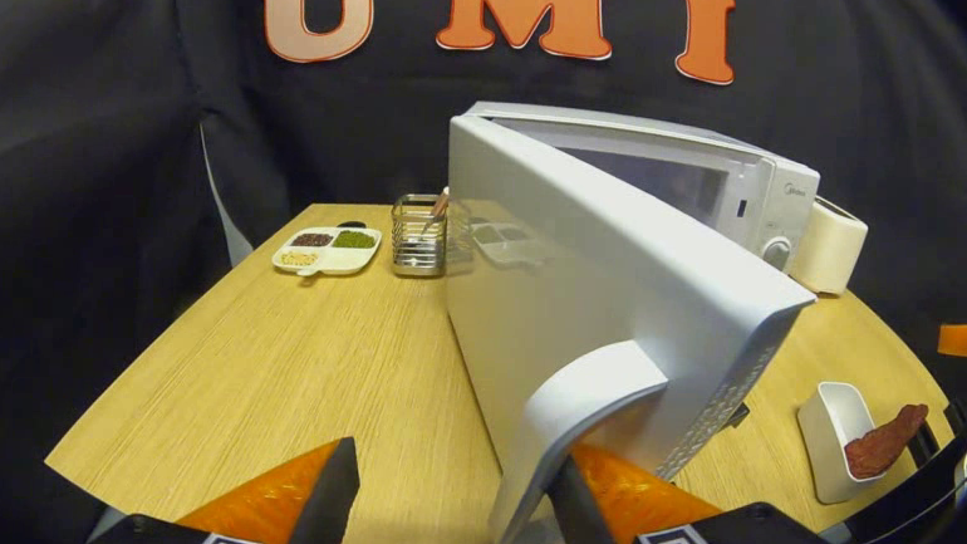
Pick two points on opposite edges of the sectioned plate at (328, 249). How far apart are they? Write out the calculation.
Actual size ≈ 18.1 cm
Edge pixels: (277, 251), (378, 248)
Apparent size = √((378 - 277)² + (251 - 248)²) = 101 px
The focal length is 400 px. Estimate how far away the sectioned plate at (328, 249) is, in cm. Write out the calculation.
Distance from the camera = focal length · actual size / apparent size = 400 · 18.1 / 101 = 71.7 cm
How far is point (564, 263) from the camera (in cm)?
17.6
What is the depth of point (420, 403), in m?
0.38
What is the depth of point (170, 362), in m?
0.41
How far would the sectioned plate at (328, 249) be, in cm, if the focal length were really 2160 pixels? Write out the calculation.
Distance from the camera = focal length · actual size / apparent size = 2160 · 18.1 / 101 = 387.1 cm
